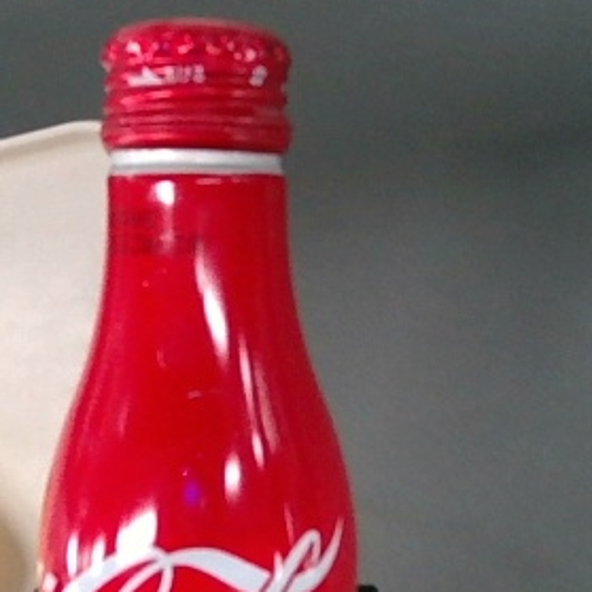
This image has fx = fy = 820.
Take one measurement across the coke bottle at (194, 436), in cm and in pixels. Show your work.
Physical span: about 4.3 cm
Opposite edges: (62, 436), (334, 436)
Span in the image = 334 - 62 = 272 px
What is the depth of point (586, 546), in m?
0.298
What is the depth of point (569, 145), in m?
0.280
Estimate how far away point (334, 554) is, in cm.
12.7
